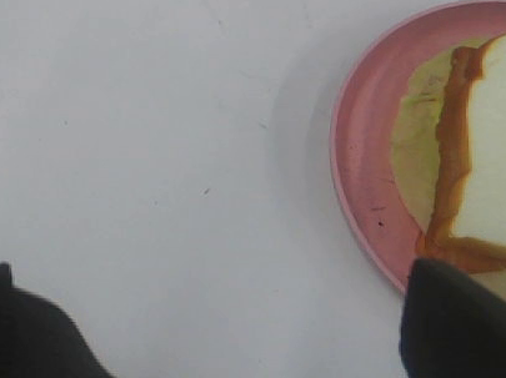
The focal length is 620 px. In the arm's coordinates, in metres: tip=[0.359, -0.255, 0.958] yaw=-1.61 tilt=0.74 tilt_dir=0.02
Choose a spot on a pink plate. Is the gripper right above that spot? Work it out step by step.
Pink plate: pixel (385, 230)
Spot straight below the gripper: (221, 358)
Error right in the image: about 0.092 m
Error up in the image: about 0.067 m
Image right, in the arm's axes = (cos(yaw), sin(yaw)) = (cos(-1.61), sin(-1.61)) = (-0.039, -0.999)
Image up, in the arm's axes = (-sin(yaw), cos(yaw)) = (0.999, -0.039)
Move = error right * image right + error up * image up = 0.092 * (-0.039, -0.999) + 0.067 * (0.999, -0.039) = (0.063, -0.095) m
Target = tip + move = (0.359, -0.255) + (0.063, -0.095) = (0.422, -0.350) m
Distance to move = sqrt(0.063^2 + (-0.095)^2) = 0.114 m
Lined up (within 0.02 m)? 0.114 >= 0.02, so no
